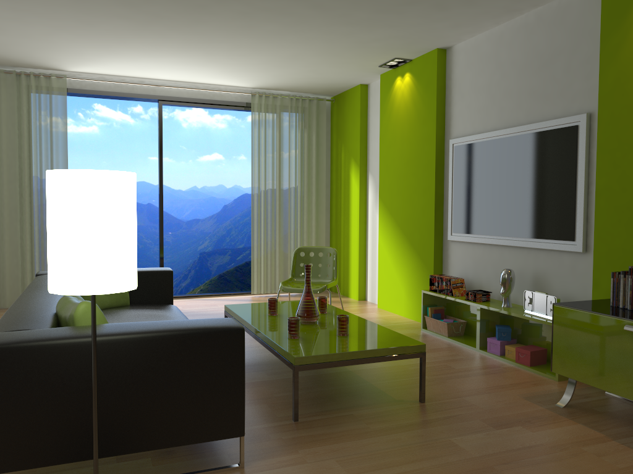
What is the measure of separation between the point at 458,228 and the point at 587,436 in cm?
249

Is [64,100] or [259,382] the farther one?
[64,100]

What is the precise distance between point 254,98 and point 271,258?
2050 millimetres

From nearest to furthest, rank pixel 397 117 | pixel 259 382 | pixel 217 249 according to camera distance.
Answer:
pixel 259 382 → pixel 397 117 → pixel 217 249

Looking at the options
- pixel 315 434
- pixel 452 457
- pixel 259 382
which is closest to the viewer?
pixel 452 457

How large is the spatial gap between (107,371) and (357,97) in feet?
17.2

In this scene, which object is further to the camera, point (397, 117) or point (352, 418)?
point (397, 117)

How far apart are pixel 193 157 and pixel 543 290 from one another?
10115 millimetres

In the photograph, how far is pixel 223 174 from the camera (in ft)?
42.5

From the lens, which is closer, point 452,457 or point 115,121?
point 452,457

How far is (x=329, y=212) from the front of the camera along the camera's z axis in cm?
750

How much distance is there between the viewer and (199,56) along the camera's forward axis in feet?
17.9

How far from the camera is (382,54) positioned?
17.5ft

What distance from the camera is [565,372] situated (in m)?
3.12

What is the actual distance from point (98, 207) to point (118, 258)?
0.59 ft

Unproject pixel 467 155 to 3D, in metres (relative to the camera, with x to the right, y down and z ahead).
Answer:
(1.33, -0.72, 4.83)

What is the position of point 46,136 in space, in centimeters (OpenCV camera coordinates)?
(-299, -111, 605)

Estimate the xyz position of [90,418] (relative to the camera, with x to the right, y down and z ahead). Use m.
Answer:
(-0.87, 0.70, 2.11)

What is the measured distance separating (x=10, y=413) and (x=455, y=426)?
2047 mm

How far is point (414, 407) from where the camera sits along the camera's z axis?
122 inches

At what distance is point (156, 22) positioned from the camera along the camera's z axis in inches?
176

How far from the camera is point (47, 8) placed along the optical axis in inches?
164

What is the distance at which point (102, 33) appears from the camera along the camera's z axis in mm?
4753
